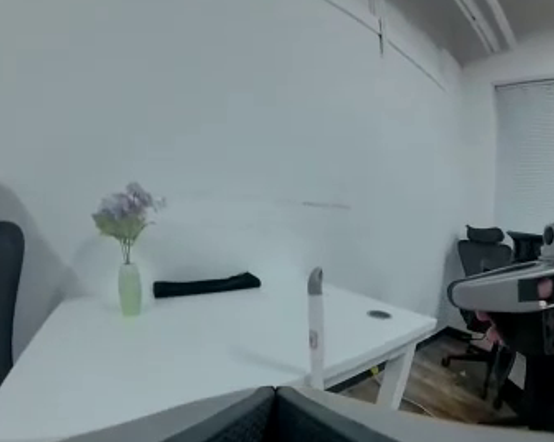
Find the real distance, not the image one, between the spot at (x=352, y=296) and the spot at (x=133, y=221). 66.8 cm.
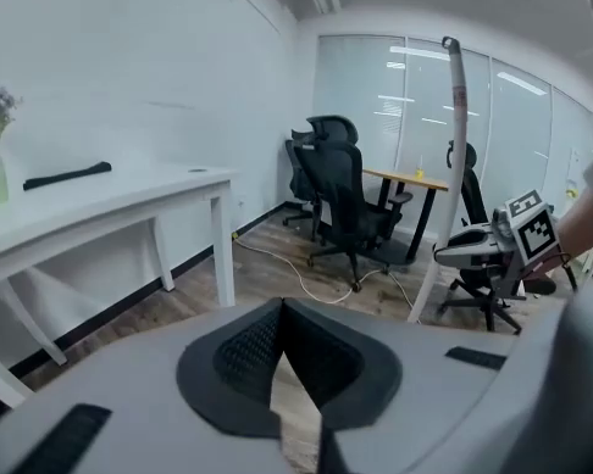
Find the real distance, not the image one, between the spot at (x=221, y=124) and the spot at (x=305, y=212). 134.5 cm.
